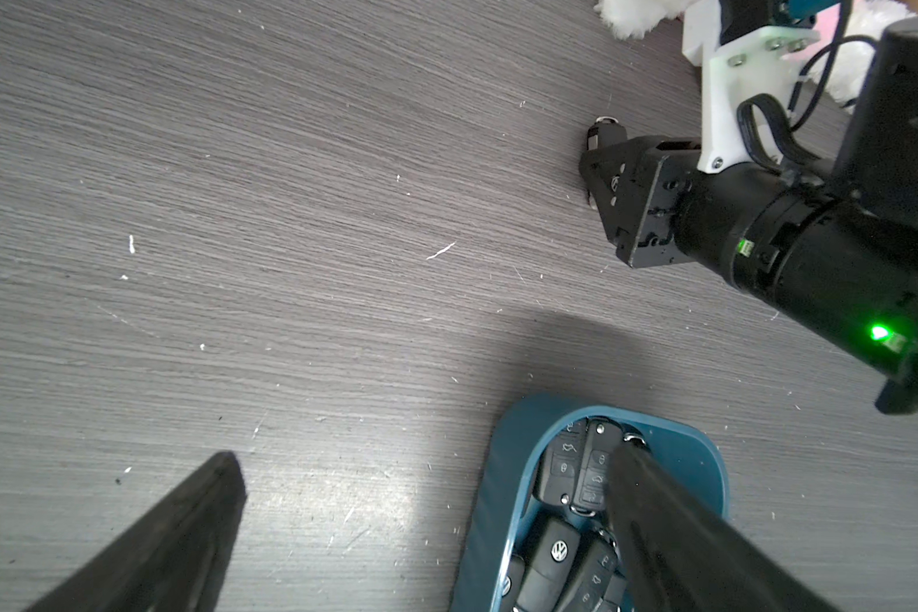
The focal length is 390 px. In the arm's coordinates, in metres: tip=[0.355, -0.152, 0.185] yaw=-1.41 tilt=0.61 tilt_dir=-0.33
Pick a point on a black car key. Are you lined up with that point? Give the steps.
Black car key: at (552, 554)
Spot straight below the gripper: (339, 353)
Offset right in the image ≈ 0.143 m
Offset up in the image ≈ -0.134 m
Image right, in the arm's axes = (cos(yaw), sin(yaw)) = (cos(-1.41), sin(-1.41)) = (0.160, -0.987)
Image up, in the arm's axes = (-sin(yaw), cos(yaw)) = (0.987, 0.160)
Move = offset right * image right + offset up * image up = 0.143 * (0.160, -0.987) + (-0.134) * (0.987, 0.160) = (-0.109, -0.163) m
Goal = tip + move = (0.355, -0.152) + (-0.109, -0.163) = (0.246, -0.315) m
Distance to move = sqrt((-0.109)^2 + (-0.163)^2) = 0.196 m
Lined up (within 0.02 m)? 0.196 >= 0.02, so no
